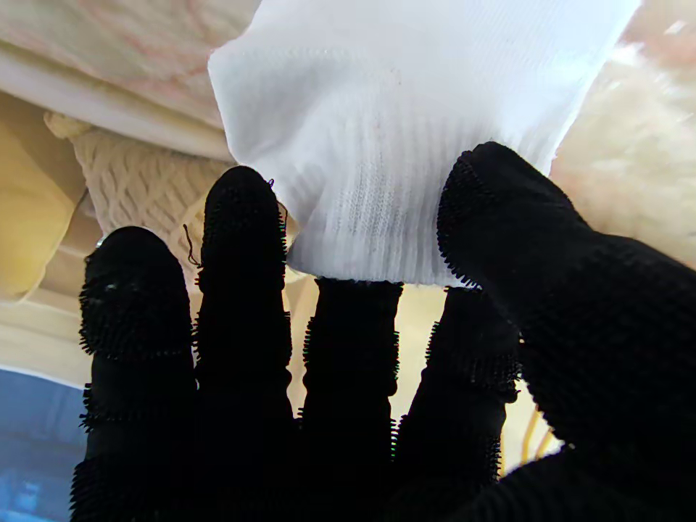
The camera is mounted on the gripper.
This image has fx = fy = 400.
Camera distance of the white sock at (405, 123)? Around 96 mm.
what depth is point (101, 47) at Around 310 mm.
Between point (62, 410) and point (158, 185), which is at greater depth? Point (158, 185).
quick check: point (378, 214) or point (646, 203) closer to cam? Point (378, 214).
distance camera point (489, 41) Around 97 mm.
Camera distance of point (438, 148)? Around 98 mm.
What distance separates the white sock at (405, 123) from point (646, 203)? Around 234 mm.
